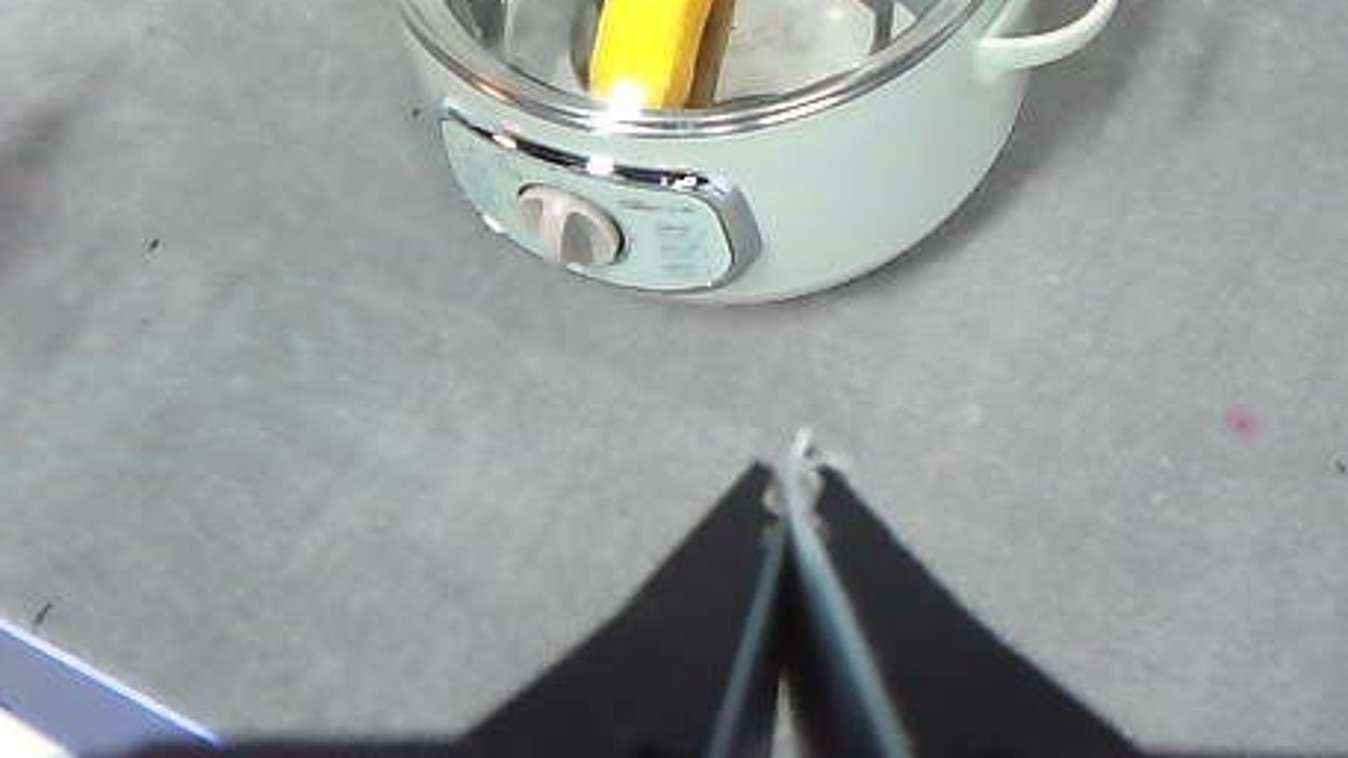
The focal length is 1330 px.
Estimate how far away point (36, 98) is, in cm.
61.5
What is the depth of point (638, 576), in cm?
48.5
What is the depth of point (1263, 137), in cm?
55.7
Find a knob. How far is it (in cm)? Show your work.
Location: (573, 225)
Edge pixels: (522, 214), (620, 246)
Size in pixels = sqrt((620 - 522)^2 + (246 - 214)^2) = 103 px
Physical size: about 3.6 cm
Depth = focal length * physical size / size in pixels = 1330 * 3.6 / 103 = 46.5 cm
